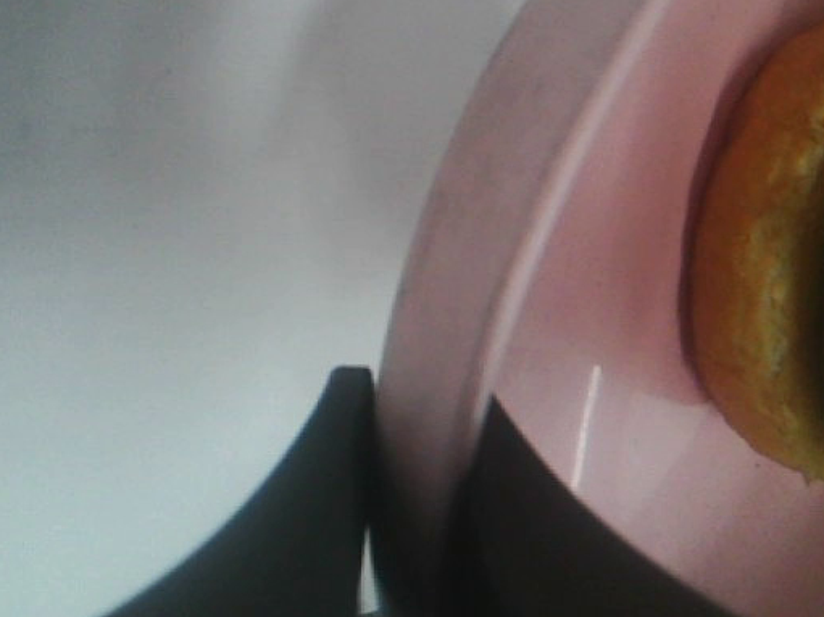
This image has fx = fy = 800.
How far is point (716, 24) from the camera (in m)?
0.146
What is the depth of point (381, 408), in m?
0.099
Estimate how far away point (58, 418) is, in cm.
17.4
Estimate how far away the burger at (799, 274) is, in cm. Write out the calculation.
Physical size ~ 8.6 cm
Endpoints: (799, 34), (799, 472)
Size in the image = 472 - 34 = 438 px
Distance = focal length * physical size / size in the image = 800 * 8.6 / 438 = 15.7 cm
